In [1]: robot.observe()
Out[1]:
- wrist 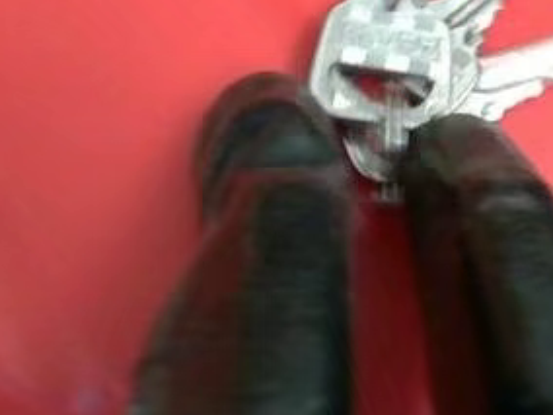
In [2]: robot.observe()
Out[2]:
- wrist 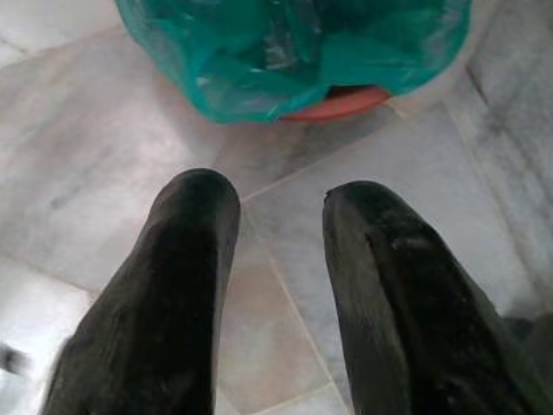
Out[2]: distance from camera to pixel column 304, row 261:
26.2 inches
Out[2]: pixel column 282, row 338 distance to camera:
26.3 inches
